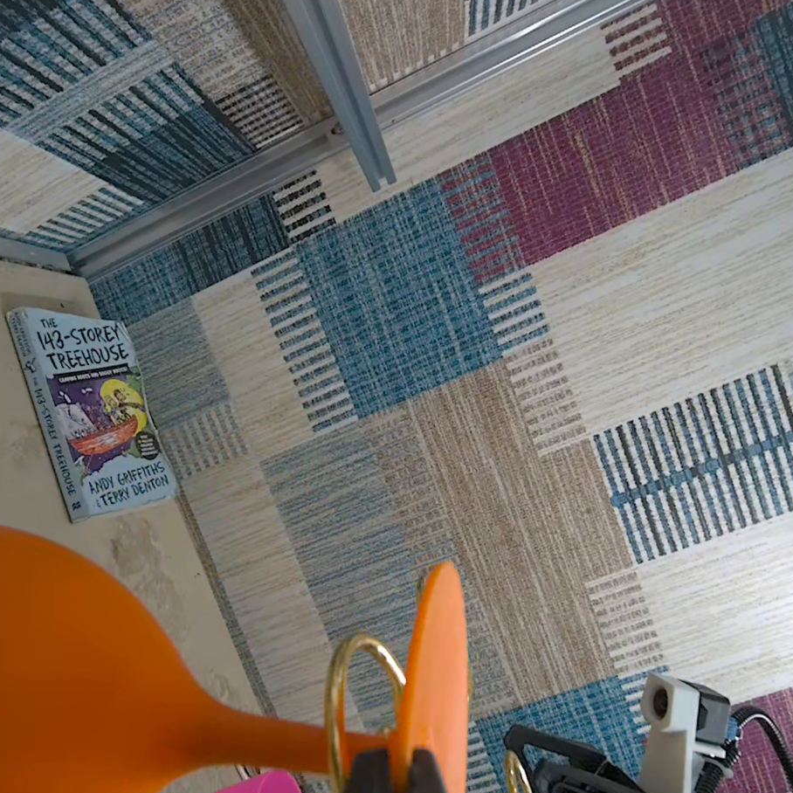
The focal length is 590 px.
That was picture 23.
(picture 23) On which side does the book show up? left
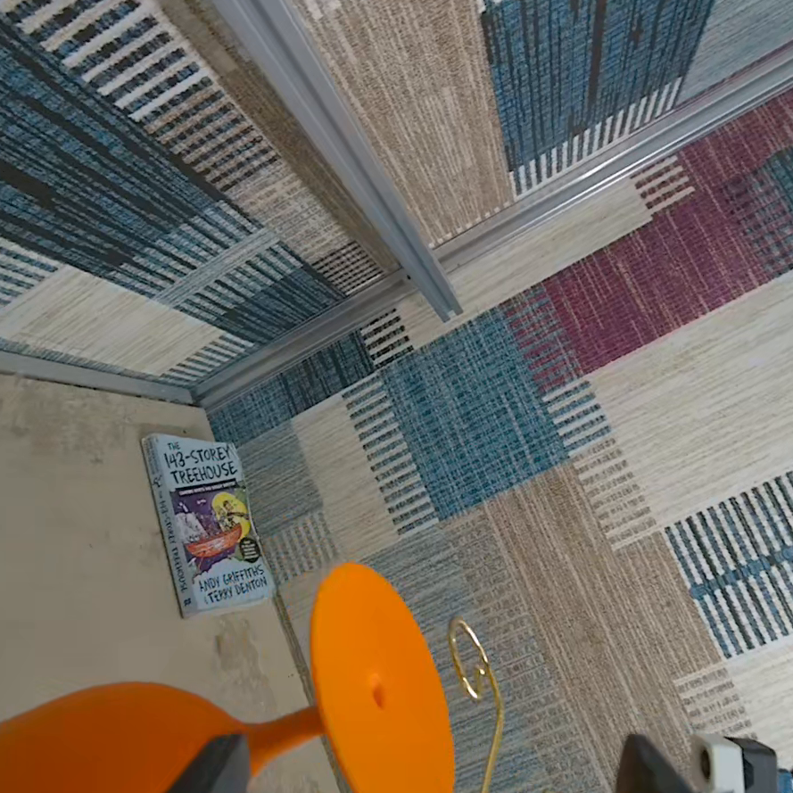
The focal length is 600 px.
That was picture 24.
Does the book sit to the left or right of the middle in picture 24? left
